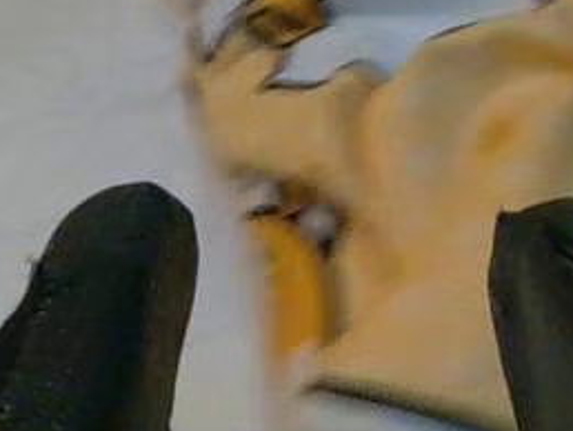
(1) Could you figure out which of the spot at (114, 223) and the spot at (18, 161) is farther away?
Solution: spot at (18, 161)
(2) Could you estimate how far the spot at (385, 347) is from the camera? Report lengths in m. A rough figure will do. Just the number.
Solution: 0.28
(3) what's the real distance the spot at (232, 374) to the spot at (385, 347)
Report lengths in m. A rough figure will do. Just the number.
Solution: 0.09
